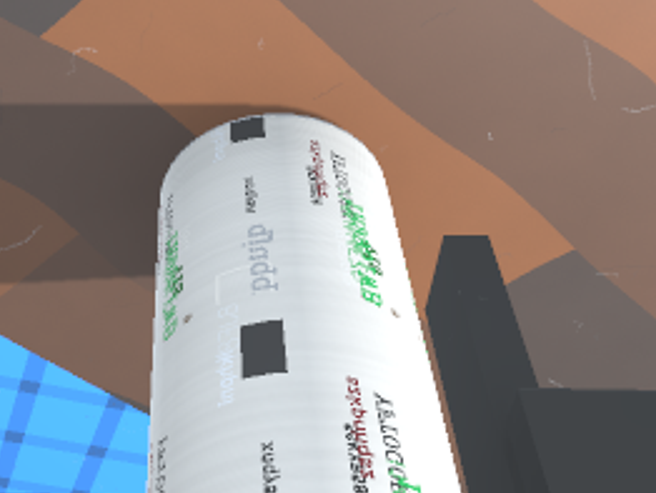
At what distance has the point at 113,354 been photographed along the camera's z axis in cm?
32.3

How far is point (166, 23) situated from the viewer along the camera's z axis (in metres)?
0.230

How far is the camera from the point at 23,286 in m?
0.295

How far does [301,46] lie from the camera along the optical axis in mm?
240

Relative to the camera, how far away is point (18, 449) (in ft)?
1.182

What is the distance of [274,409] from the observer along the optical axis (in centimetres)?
18.6
